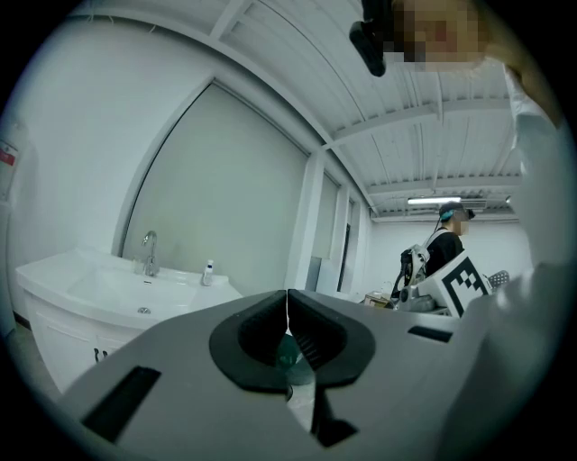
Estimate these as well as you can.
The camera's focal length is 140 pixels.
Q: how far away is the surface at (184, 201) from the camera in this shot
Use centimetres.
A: 80.8
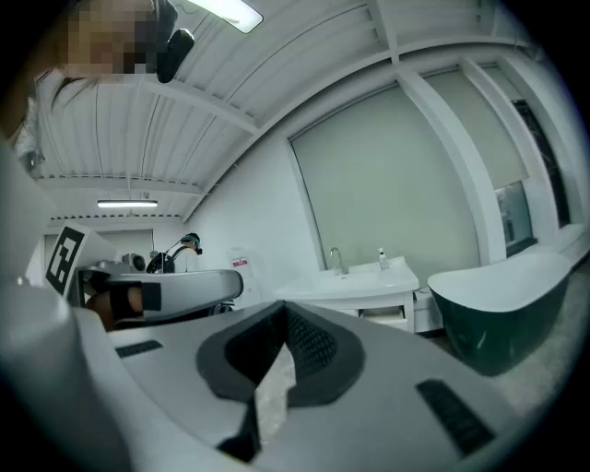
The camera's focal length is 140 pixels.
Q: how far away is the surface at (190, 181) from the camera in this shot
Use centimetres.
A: 216.6
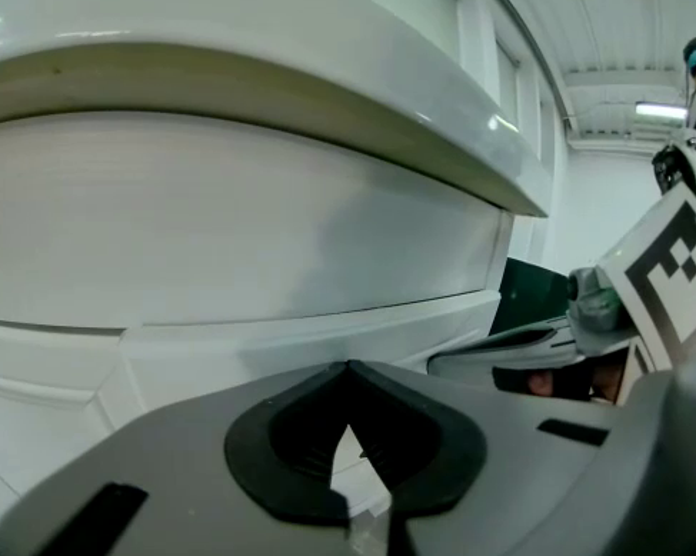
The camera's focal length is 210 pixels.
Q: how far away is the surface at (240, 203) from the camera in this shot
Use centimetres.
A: 9.2
